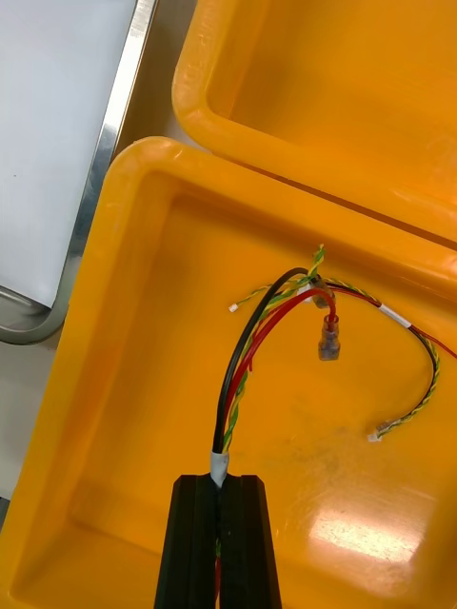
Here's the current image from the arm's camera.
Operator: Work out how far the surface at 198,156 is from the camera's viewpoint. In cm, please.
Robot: About 17 cm.
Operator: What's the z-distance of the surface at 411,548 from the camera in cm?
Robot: About 28 cm.
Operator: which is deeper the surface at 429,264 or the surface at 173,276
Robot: The surface at 173,276.
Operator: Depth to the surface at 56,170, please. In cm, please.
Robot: About 24 cm.
